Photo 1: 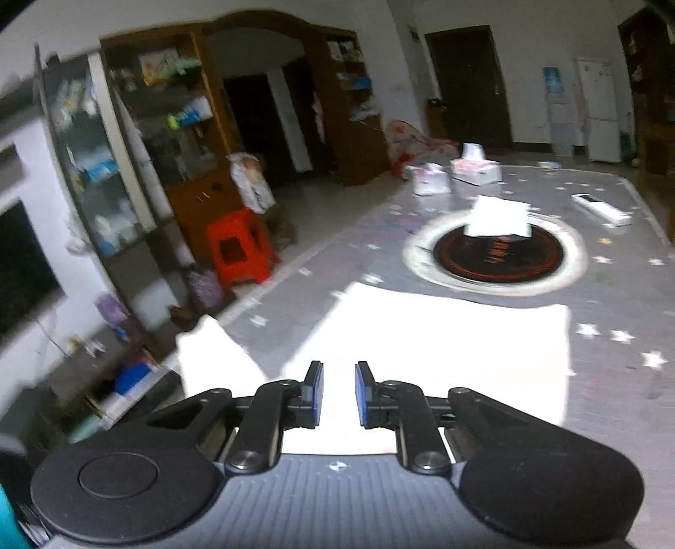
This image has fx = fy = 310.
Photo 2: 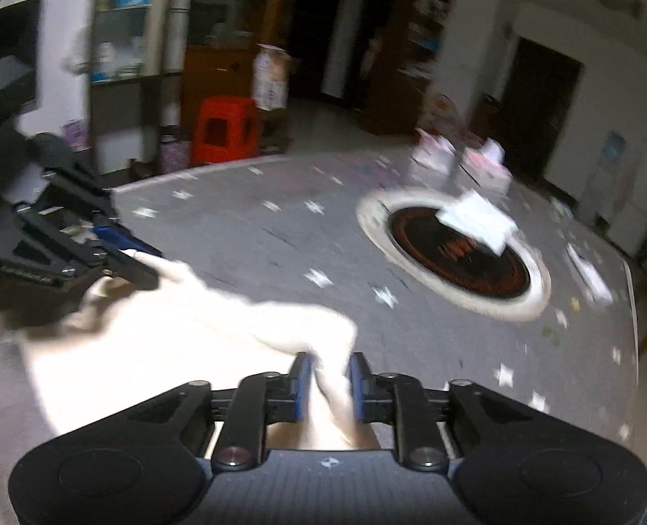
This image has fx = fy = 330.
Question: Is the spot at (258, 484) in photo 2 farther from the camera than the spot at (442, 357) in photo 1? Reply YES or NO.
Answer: NO.

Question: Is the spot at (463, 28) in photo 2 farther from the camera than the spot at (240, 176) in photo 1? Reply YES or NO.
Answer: YES.

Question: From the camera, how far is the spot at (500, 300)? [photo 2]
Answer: Around 0.37 metres.

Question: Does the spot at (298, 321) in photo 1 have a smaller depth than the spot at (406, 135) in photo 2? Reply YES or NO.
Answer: YES.

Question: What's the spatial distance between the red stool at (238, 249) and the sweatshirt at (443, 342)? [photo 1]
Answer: Around 1.92 metres.

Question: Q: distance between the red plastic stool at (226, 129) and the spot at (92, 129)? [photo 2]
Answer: Around 0.84 metres.

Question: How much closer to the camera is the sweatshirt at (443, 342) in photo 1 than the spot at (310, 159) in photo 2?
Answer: 0.29 metres.

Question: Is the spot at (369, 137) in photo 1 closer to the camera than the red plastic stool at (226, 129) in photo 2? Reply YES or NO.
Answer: NO.

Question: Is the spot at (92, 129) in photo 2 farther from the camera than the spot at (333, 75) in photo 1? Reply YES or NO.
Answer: NO.

